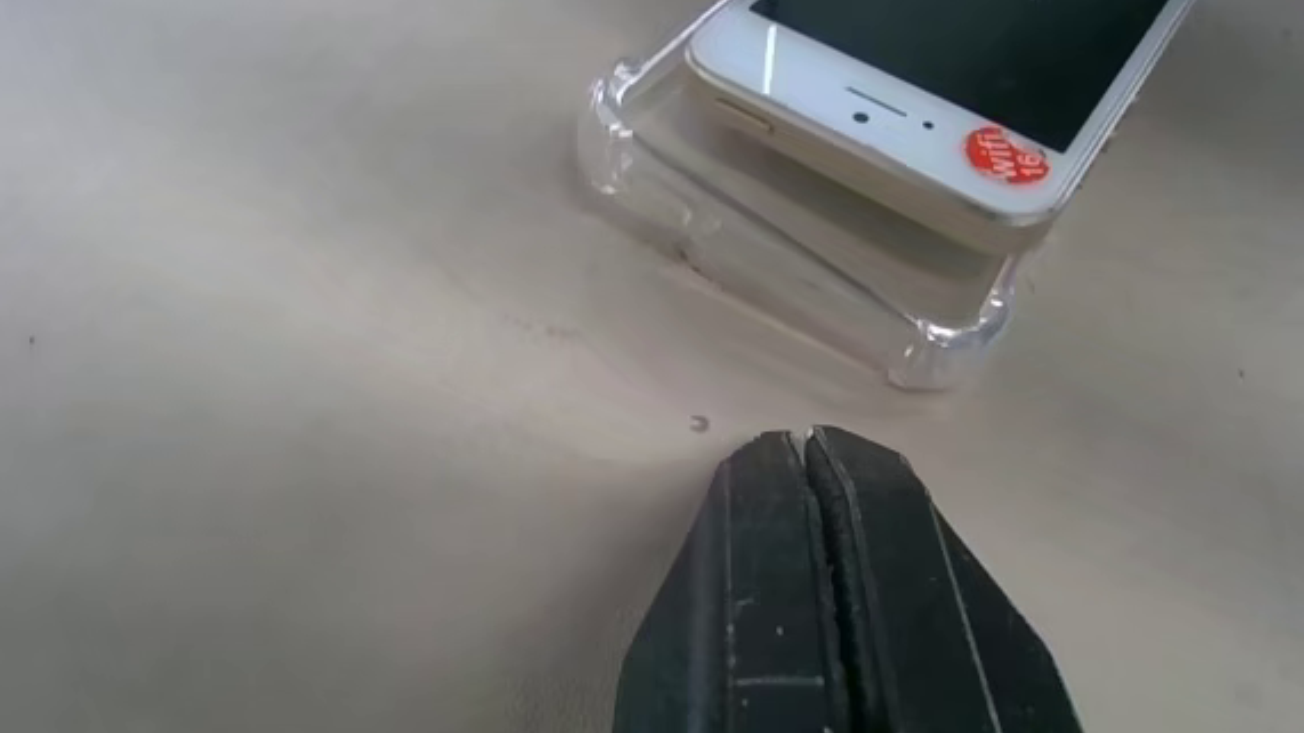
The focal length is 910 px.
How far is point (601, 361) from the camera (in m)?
0.105
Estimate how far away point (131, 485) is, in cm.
9.1
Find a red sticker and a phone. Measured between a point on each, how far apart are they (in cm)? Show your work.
Red sticker: at (989, 149), depth ≈ 11.0 cm
Phone: at (948, 55), depth ≈ 12.1 cm
Gap across the image ≈ 1.6 cm
Depth gap = 12.1 - 11.0 = 1.1 cm
Total distance = √(gap across the image² + depth gap²) = √(1.6² + 1.1²) = 1.9 cm
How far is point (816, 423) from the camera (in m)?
0.103
